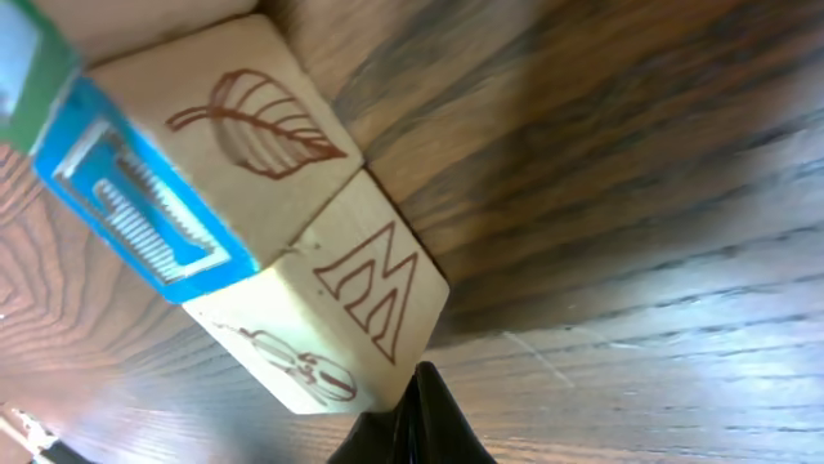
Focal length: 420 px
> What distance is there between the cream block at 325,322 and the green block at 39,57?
Approximately 48 millimeters.
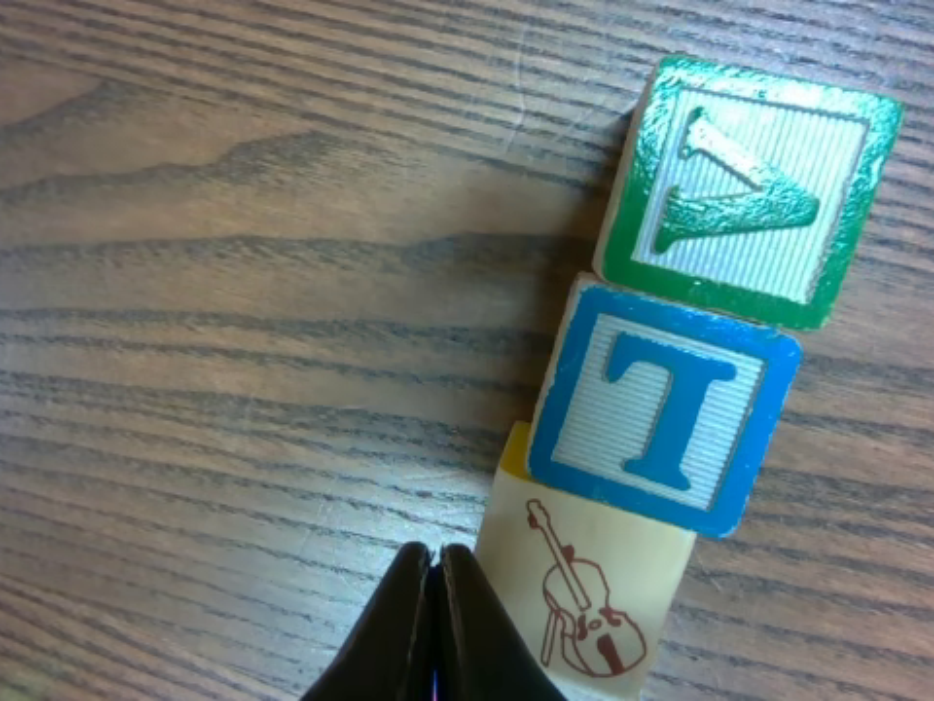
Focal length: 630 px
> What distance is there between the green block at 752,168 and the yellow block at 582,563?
Approximately 58 millimeters.
